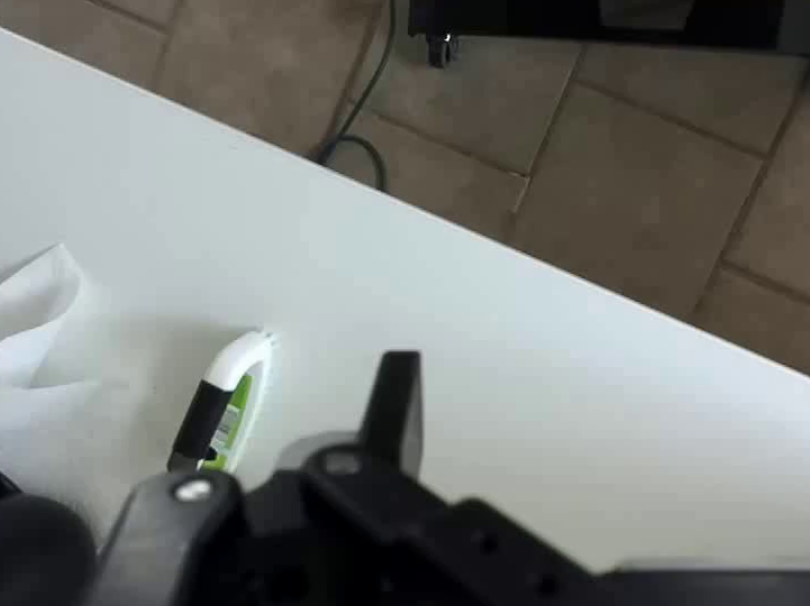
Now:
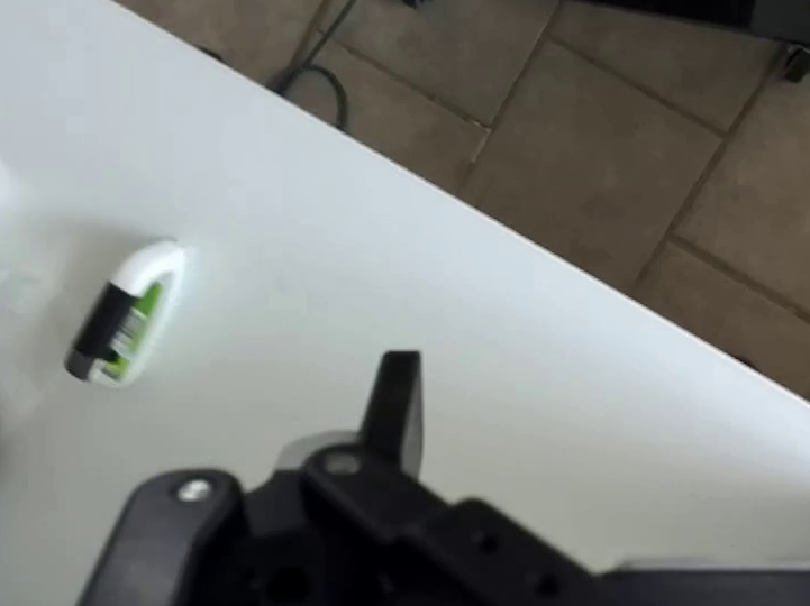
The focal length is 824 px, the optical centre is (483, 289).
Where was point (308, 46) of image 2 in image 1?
[341, 118]
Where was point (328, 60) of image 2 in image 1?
[362, 129]
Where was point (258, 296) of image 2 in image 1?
[347, 377]
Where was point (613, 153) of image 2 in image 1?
[655, 187]
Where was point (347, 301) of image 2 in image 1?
[437, 372]
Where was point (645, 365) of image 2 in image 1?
[749, 406]
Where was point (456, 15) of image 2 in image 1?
[483, 71]
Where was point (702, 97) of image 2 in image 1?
[737, 121]
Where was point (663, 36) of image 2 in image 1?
[690, 67]
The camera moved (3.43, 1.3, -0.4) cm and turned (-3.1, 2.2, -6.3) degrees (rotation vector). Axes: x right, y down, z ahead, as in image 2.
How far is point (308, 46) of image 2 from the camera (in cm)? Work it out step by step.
Match in image 1: (341, 118)
Lens distortion: small
Corrected for the turn = (341, 118) rotated by (3.1, -2.2, 6.3) degrees = (329, 53)
Disparity in x = 329 - 308 = 21 px
Pixels from centre = 329 - 483 = -154 px
Depth = (focal length * move right - pixels from centre * move ahead) / disparity = (824 * 3.43 - (-154) * (-0.4)) / 21 = (2826.32 - 61.6) / 21 = 2764.72 / 21 = 131.7 cm
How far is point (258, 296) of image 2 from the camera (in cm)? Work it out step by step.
Match in image 1: (347, 377)
Lens distortion: small
Corrected for the turn = (347, 377) rotated by (3.1, -2.2, 6.3) degrees = (308, 315)
Disparity in x = 308 - 258 = 50 px
Pixels from centre = 308 - 483 = -175 px
Depth = (focal length * move right - pixels from centre * move ahead) / disparity = (824 * 3.43 - (-175) * (-0.4)) / 50 = (2826.32 - 70) / 50 = 2756.32 / 50 = 55.1 cm
